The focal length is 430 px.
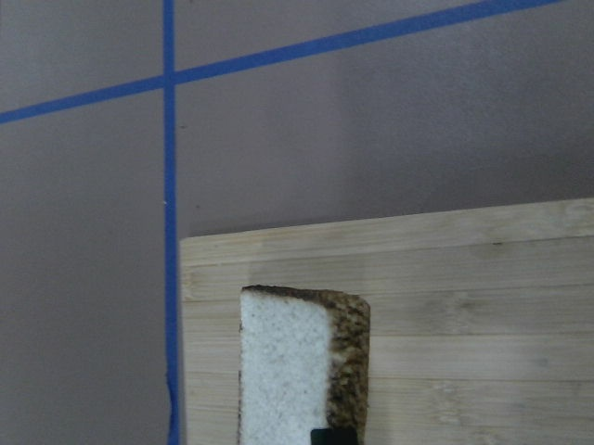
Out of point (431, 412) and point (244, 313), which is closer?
point (244, 313)

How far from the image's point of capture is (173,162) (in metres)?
0.318

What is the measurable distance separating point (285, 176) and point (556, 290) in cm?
16.8

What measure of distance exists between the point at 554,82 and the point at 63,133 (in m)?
0.359

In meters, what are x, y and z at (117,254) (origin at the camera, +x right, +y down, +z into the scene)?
(-0.138, 0.025, 0.327)

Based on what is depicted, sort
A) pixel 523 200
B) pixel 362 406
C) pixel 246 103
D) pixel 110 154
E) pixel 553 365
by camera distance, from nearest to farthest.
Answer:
pixel 362 406 → pixel 553 365 → pixel 523 200 → pixel 246 103 → pixel 110 154

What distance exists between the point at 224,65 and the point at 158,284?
6.54 inches

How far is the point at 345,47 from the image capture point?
282 millimetres

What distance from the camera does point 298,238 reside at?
0.264m

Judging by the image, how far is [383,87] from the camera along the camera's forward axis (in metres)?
0.270

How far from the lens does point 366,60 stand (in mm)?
276

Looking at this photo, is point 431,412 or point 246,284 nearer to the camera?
point 431,412

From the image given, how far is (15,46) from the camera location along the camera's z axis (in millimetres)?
389

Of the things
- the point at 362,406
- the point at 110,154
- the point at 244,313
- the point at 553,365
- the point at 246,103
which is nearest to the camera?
the point at 362,406

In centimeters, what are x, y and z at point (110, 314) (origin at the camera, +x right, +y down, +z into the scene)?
(-14.1, 7.1, 32.3)

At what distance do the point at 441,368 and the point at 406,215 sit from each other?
0.085m

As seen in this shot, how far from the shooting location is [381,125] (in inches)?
10.56

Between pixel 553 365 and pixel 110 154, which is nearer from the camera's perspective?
pixel 553 365

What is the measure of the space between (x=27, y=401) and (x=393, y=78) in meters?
0.372

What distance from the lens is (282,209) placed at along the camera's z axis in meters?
0.285

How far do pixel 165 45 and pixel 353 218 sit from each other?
0.201 meters

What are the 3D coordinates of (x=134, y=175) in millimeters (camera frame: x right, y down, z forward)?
(-126, -35, 329)

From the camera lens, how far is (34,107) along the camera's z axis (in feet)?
1.225
